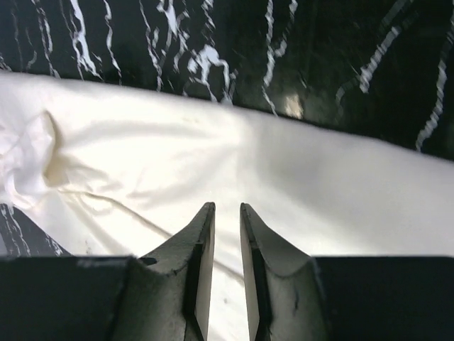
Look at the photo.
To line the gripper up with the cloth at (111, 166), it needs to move 107 mm to the left.
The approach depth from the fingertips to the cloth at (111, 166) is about 87 mm.
